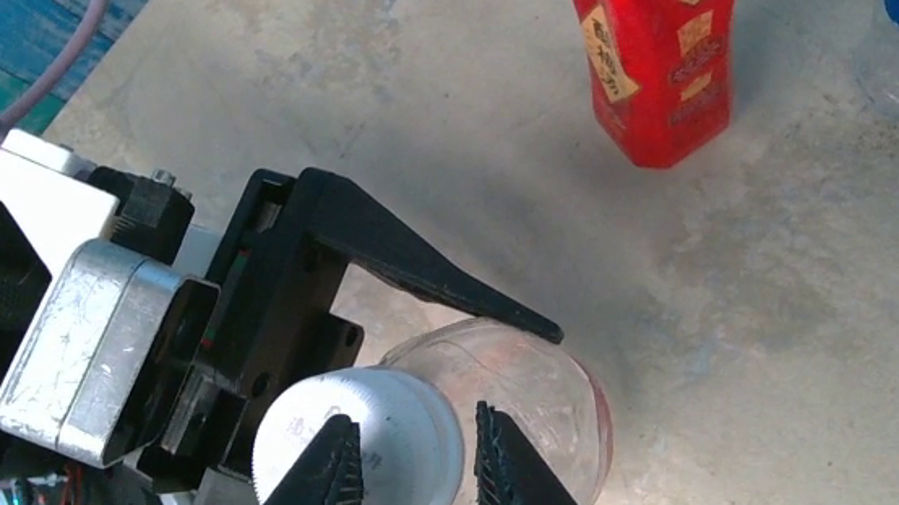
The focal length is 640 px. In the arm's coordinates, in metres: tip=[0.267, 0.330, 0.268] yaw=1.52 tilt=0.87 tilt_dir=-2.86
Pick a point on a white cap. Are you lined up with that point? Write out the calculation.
White cap: pixel (411, 432)
Where the gripper would land if lowered straight down: (444, 446)
Offset right in the picture ≈ -0.005 m
Offset up in the picture ≈ 0.002 m
Picture right, in the arm's axes = (cos(yaw), sin(yaw)) = (cos(1.52), sin(1.52)) = (0.051, 0.999)
Picture up, in the arm's axes = (-sin(yaw), cos(yaw)) = (-0.999, 0.051)
Move = offset right × picture right + offset up × picture up = -0.005 × (0.051, 0.999) + 0.002 × (-0.999, 0.051) = (-0.002, -0.005) m
Goal = tip + move = (0.267, 0.330) + (-0.002, -0.005) = (0.265, 0.325) m
Length of the move = √((-0.002)² + (-0.005)²) = 0.005 m
Lined up (within 0.02 m)? 0.005 < 0.02, so yes
